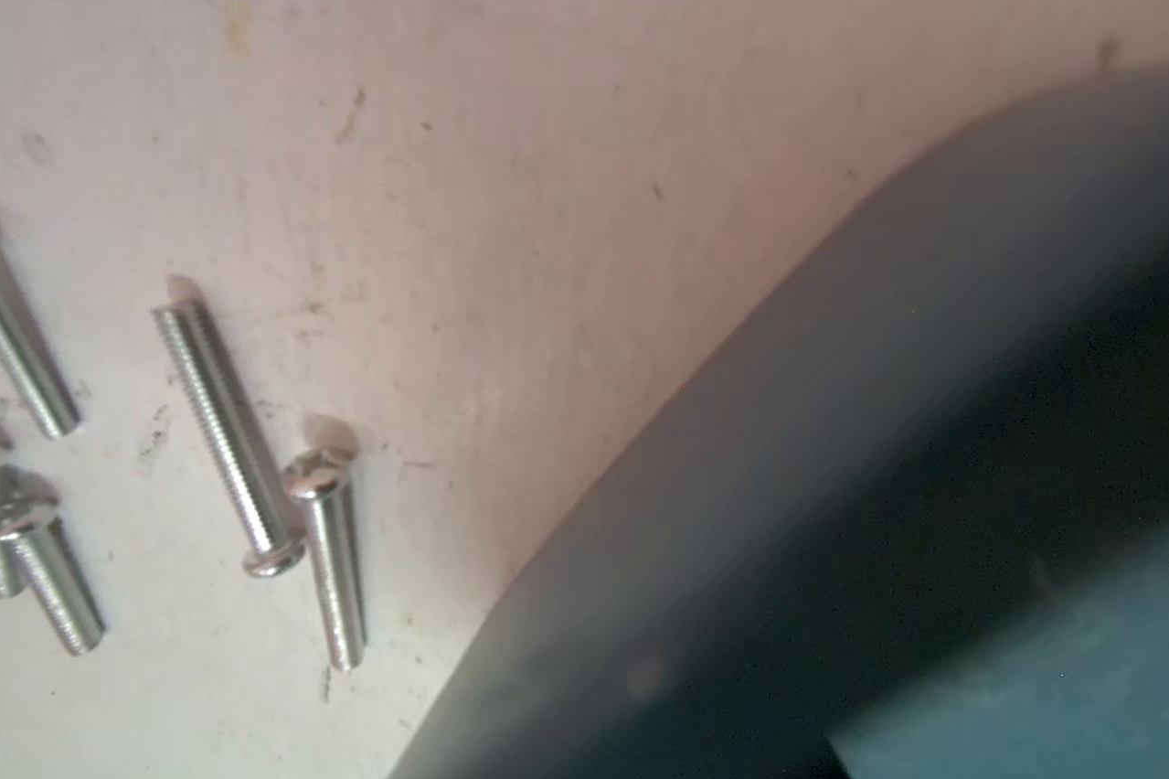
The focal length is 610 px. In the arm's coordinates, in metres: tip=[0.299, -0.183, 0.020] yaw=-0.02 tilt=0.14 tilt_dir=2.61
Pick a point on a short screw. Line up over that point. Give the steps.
Short screw: at (26, 525)
Going straight down, the gripper lands at: (666, 646)
Error right in the image ≈ -0.116 m
Error up in the image ≈ 0.016 m
Image right, in the arm's axes = (cos(yaw), sin(yaw)) = (cos(-0.02), sin(-0.02)) = (1.000, -0.020)
Image up, in the arm's axes = (-sin(yaw), cos(yaw)) = (0.020, 1.000)
Move = error right × image right + error up × image up = -0.116 × (1.000, -0.020) + 0.016 × (0.020, 1.000) = (-0.116, 0.018) m
New position = tip + move = (0.299, -0.183) + (-0.116, 0.018) = (0.183, -0.165) m
Distance to move = √((-0.116)² + 0.018²) = 0.117 m
Already lined up (within 0.02 m)? 0.117 ≥ 0.02, so no
